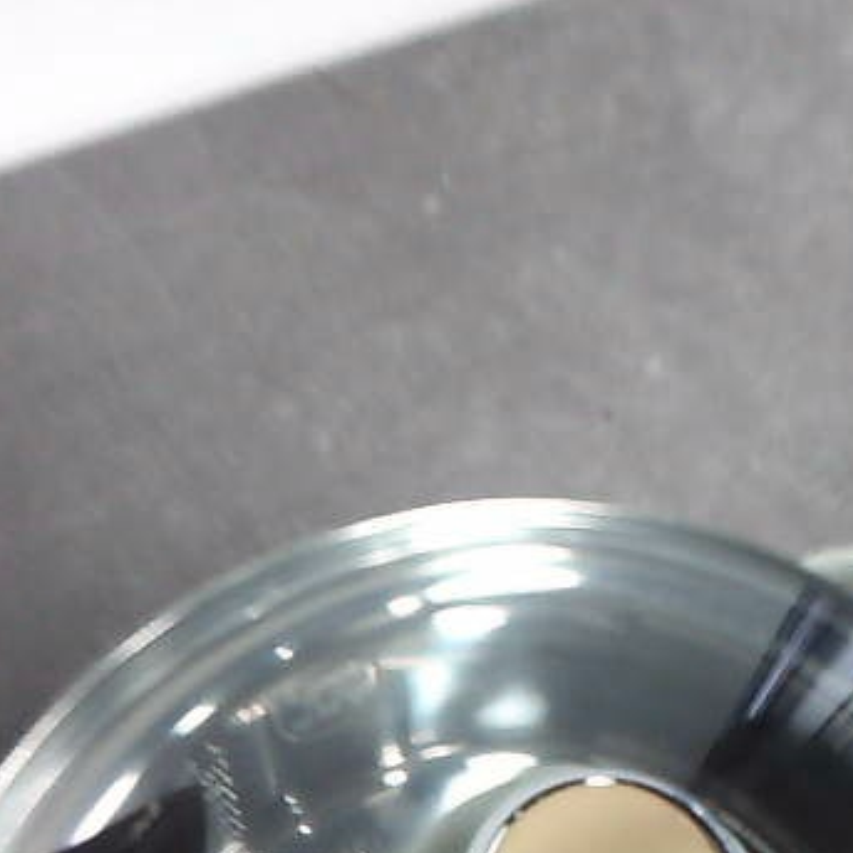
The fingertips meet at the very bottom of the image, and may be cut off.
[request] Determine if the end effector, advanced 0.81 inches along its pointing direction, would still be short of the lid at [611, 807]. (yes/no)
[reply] yes
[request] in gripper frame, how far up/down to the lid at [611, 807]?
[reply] down by 1.1 inches
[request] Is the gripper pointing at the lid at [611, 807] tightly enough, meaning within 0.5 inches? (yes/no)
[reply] no
